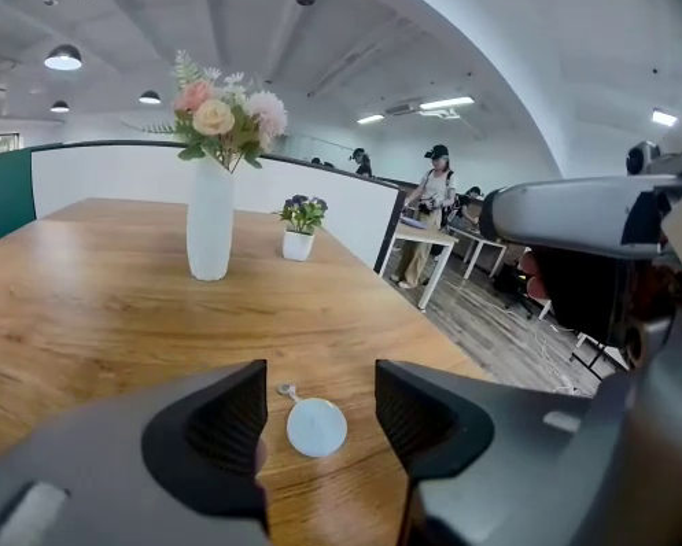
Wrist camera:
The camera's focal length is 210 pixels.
The distance from the camera to the spot at pixel column 143, row 155 is 0.49 metres.
The distance separating the spot at pixel column 179, row 258 and the spot at pixel column 143, row 155 is roughly 0.60 metres.
Comparing how far the spot at pixel column 179, row 258 and the spot at pixel column 380, row 114 are from the camera, the nearer is the spot at pixel column 179, row 258.
Of the spot at pixel column 445, row 172 and the spot at pixel column 395, row 98, the one sitting further away is the spot at pixel column 395, row 98.
